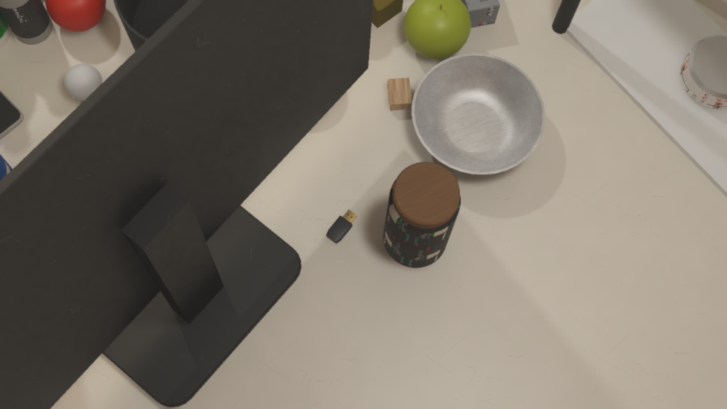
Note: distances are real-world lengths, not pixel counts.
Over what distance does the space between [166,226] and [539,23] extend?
60.1cm

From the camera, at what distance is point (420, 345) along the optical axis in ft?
3.413

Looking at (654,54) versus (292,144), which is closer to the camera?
(292,144)

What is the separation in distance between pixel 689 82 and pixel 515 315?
35.3 centimetres

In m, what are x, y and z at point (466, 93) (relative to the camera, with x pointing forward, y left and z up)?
(1.141, -0.123, 0.132)

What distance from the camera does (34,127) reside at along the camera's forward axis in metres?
1.115

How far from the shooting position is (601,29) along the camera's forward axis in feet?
3.853

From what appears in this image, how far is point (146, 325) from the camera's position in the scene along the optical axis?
1028 mm

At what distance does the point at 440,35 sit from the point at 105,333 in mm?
501

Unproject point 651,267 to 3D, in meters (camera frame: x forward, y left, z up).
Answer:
(1.079, -0.326, -0.071)

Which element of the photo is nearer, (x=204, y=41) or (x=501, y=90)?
(x=204, y=41)

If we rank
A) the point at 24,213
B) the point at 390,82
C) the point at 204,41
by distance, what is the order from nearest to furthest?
1. the point at 24,213
2. the point at 204,41
3. the point at 390,82

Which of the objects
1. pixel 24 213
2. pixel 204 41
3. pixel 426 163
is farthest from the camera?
pixel 426 163

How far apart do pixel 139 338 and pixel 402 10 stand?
19.93 inches

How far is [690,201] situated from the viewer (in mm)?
1108

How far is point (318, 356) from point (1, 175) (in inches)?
15.06

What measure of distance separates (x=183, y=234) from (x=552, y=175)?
474mm

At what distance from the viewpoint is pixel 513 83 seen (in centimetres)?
112.4

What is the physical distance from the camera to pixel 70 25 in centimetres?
112.1

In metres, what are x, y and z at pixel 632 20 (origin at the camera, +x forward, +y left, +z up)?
(1.180, -0.333, 0.227)

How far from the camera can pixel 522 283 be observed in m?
1.068

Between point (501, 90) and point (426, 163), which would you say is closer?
point (426, 163)

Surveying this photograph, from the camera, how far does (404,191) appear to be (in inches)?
37.14
